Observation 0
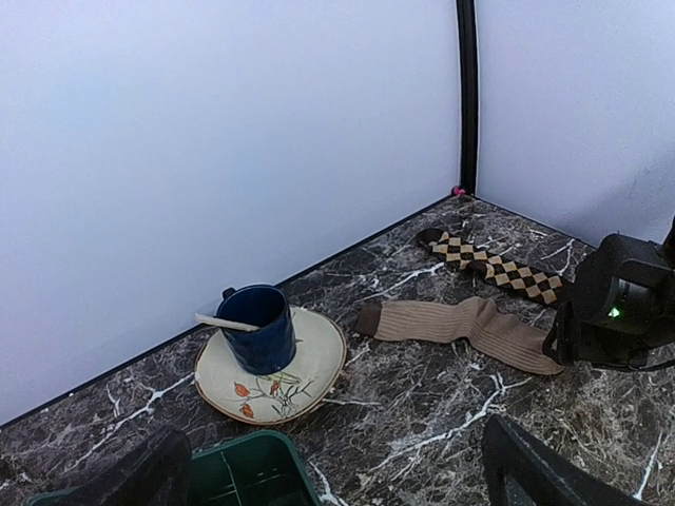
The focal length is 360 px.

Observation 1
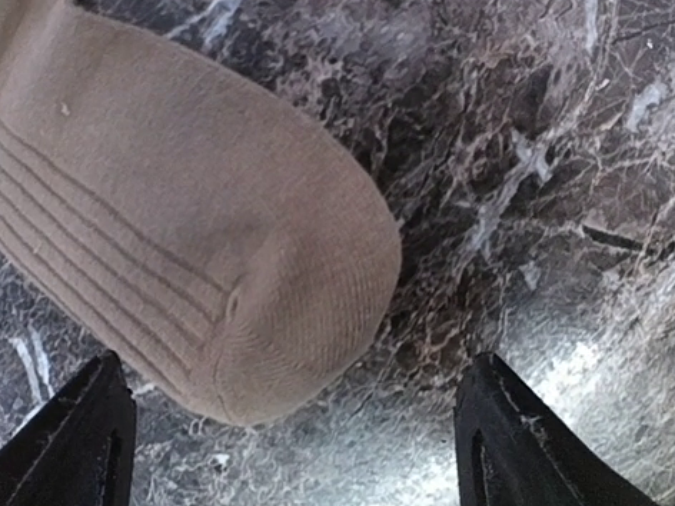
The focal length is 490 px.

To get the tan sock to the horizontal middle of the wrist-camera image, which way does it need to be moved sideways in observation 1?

Right.

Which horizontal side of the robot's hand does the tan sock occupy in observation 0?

Right.

